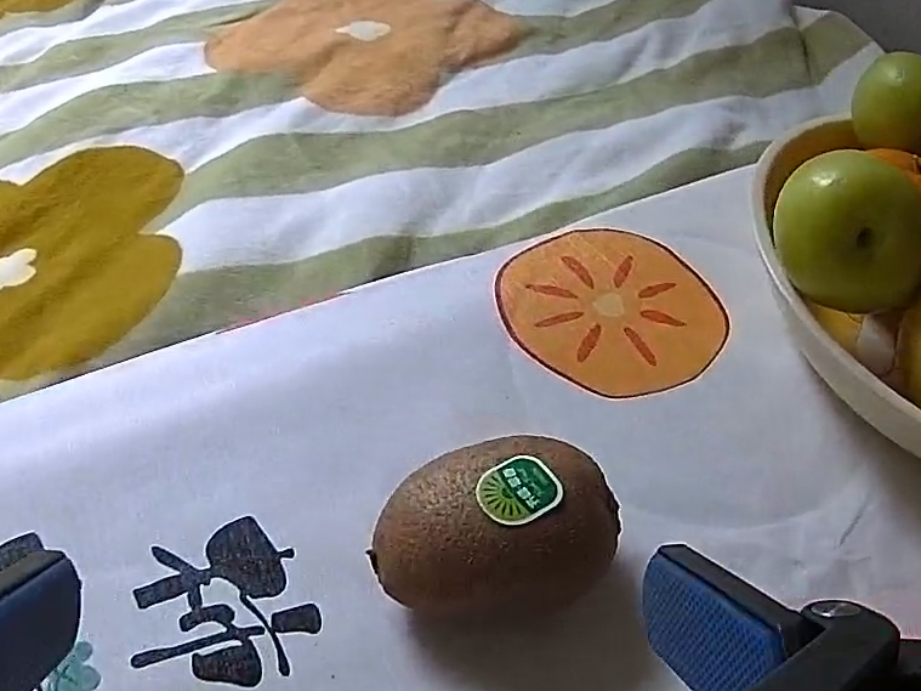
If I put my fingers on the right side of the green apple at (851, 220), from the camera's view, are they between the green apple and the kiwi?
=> no
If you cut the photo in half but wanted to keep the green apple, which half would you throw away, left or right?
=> left
